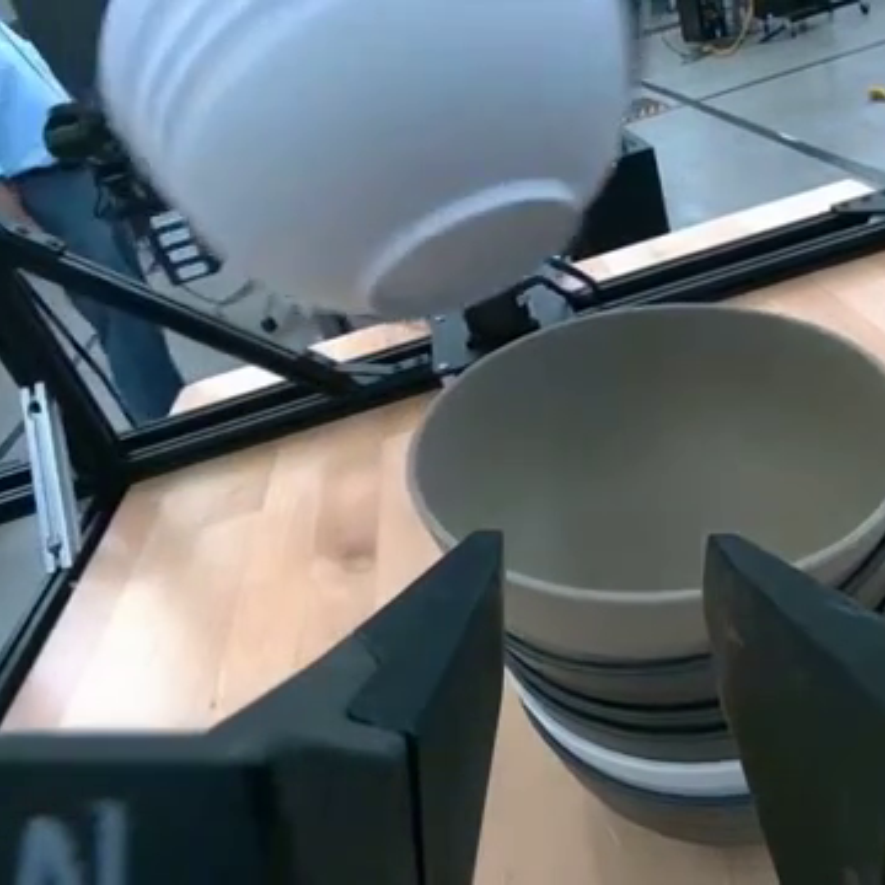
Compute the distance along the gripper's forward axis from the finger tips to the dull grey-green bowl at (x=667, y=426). ~20.0 cm.
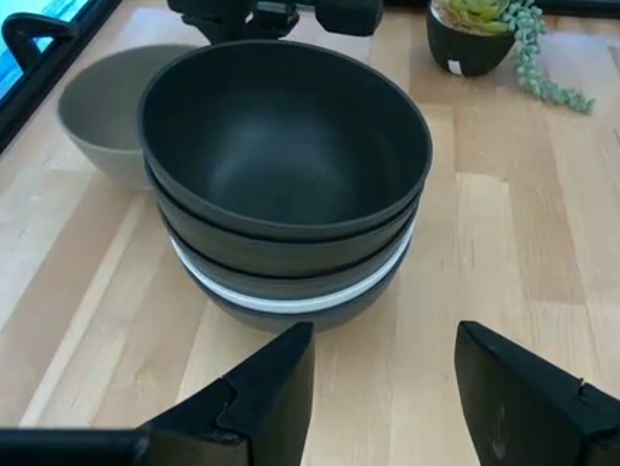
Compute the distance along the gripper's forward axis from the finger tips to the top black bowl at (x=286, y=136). ~21.4 cm.
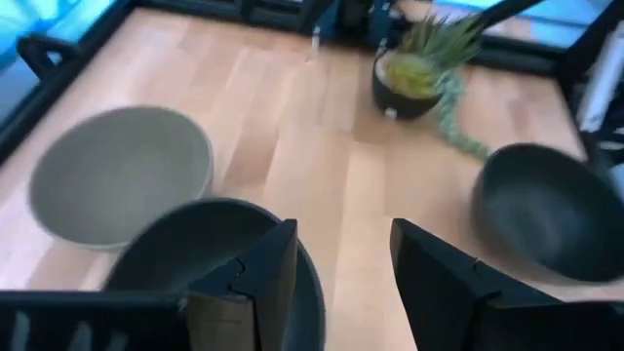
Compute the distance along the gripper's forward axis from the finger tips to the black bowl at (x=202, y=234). ~12.3 cm.
